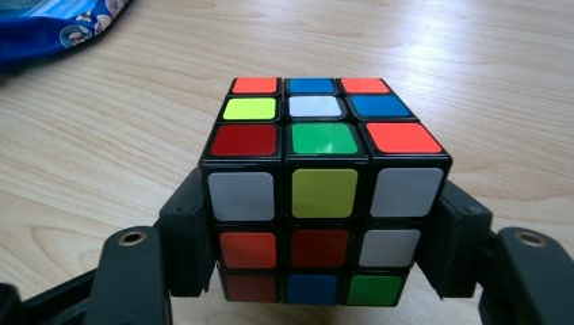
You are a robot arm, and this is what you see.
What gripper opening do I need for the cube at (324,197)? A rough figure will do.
2 inches
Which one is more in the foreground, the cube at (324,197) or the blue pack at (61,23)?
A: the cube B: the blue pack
A
